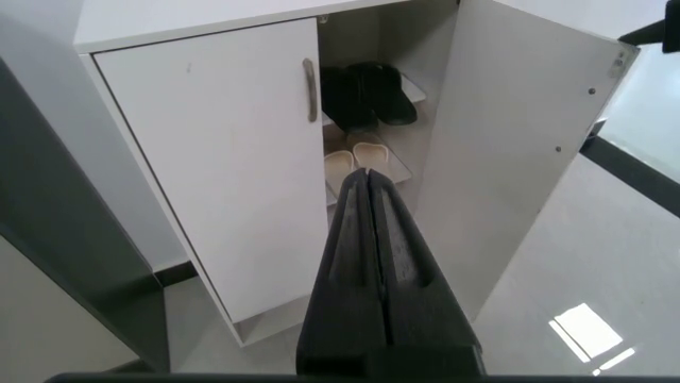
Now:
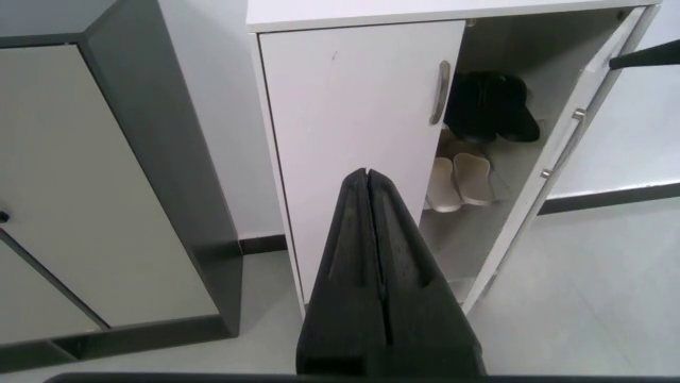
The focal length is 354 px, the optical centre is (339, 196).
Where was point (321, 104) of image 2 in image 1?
[188, 119]
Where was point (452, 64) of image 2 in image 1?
[314, 61]
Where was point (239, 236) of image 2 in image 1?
[154, 269]
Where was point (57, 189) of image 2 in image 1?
out of view
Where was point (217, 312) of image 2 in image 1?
[136, 357]
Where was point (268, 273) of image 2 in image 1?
[194, 301]
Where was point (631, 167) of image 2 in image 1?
hidden
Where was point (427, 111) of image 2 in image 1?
[303, 109]
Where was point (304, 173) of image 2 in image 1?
[191, 193]
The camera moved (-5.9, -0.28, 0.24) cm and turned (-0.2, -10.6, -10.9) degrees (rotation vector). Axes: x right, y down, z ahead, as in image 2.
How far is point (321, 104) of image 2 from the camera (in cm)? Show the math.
Same point in image 1: (188, 119)
Lens distortion: small
Corrected for the turn = (188, 119) rotated by (0.2, 10.6, 10.9) degrees = (276, 102)
Disparity in x = 276 − 321 = -45 px
Pixels from centre = 276 − 339 = -63 px
Depth = (focal length × move right − pixels from centre × move ahead) / disparity = (354 × (-5.9) − (-63) × 0.24) / (-45) = (-2088.6 − (-15.12)) / (-45) = -2073.48 / (-45) = 46.1 cm
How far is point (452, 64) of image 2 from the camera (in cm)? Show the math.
Same point in image 1: (314, 61)
Lens distortion: small
Corrected for the turn = (314, 61) rotated by (0.2, 10.6, 10.9) degrees = (406, 62)
Disparity in x = 406 − 452 = -46 px
Pixels from centre = 406 − 339 = 67 px
Depth = (focal length × move right − pixels from centre × move ahead) / disparity = (354 × (-5.9) − 67 × 0.24) / (-46) = (-2088.6 − 16.08) / (-46) = -2104.68 / (-46) = 45.8 cm
